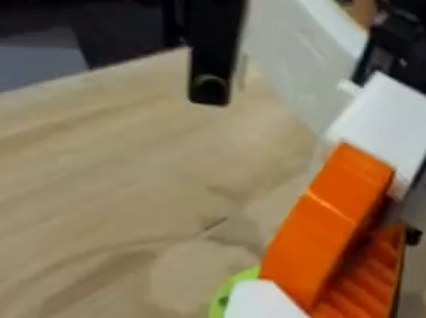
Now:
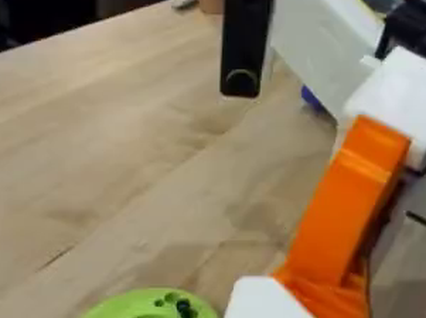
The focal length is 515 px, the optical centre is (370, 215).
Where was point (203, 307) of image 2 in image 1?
hidden
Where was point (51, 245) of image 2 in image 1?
[206, 215]
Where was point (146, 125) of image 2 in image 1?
[294, 122]
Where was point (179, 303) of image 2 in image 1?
hidden
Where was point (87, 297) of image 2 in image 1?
[229, 265]
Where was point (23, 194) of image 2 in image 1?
[188, 168]
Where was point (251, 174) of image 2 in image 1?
hidden
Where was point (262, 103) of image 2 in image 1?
hidden
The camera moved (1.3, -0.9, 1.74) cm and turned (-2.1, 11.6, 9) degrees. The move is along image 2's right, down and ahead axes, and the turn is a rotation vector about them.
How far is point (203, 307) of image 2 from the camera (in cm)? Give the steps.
Same point in image 1: hidden, so can't triangulate
Depth by eye ≈ 32.9 cm
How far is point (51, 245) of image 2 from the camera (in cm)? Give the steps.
Same point in image 1: (206, 215)
Lens distortion: small
With the camera's turn undone = (206, 215) rotated by (2.1, -11.6, -9) degrees = (83, 232)
Parallax in x = 83 − 51 = 32 px
Pixels from centre = 83 − 370 = -287 px
Depth = (focal length × move right − pixels from centre × move ahead) ÷ parallax = (515 × 1.3 − (-287) × 1.74) ÷ 32 = (669.5 − (-499.38)) ÷ 32 = 1168.88 ÷ 32 = 36.5 cm
